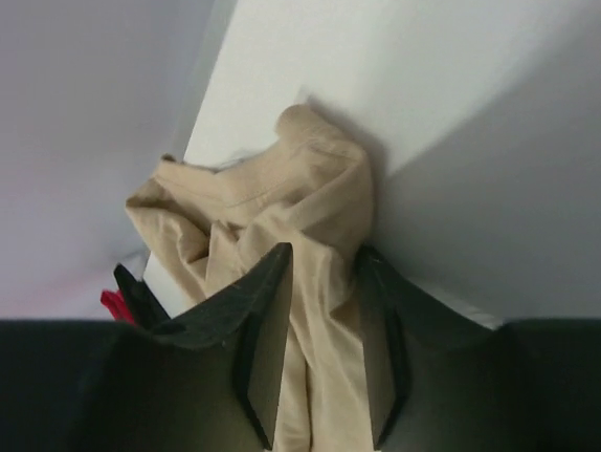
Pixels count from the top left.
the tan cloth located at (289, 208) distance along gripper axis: 1.5 centimeters
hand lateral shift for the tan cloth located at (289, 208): 1.3 centimeters to the left
